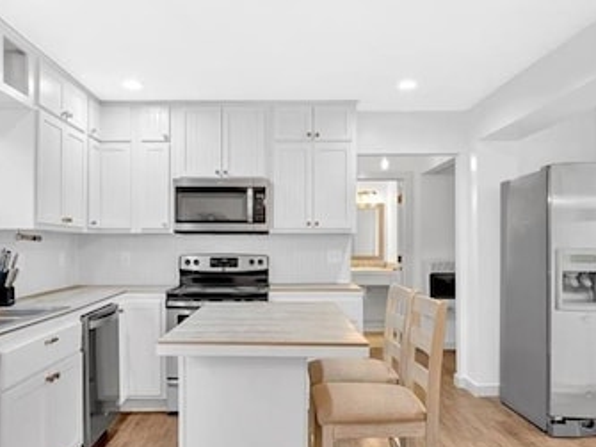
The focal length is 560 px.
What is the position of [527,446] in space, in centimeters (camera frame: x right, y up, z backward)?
(144, -140, -352)

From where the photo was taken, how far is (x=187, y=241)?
15.9 ft

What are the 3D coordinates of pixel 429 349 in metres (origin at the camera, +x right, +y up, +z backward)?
(0.51, -0.49, -2.17)

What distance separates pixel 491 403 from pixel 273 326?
2.89 m

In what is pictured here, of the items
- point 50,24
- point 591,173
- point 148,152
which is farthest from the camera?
point 148,152

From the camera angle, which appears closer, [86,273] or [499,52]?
[499,52]

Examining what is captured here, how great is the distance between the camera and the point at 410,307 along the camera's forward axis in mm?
2534

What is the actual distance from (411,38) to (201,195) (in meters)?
2.06

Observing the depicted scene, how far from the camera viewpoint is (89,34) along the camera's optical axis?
320cm

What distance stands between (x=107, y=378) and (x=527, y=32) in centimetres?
329

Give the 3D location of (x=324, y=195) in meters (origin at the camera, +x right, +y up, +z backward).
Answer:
(0.21, 0.23, -4.62)

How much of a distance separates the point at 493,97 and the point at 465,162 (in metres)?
0.69

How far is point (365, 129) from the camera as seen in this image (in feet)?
16.5

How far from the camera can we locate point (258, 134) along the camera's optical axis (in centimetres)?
460

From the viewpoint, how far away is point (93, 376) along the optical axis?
3.32m

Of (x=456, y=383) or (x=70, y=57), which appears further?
(x=456, y=383)

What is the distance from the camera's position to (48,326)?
2.76 m

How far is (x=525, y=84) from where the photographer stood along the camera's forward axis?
3881mm

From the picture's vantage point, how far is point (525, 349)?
13.3ft

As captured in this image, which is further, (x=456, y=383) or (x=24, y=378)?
(x=456, y=383)

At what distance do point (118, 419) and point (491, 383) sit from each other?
3.01m

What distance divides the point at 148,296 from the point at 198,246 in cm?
81

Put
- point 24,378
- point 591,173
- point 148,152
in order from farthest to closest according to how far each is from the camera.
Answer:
point 148,152, point 591,173, point 24,378
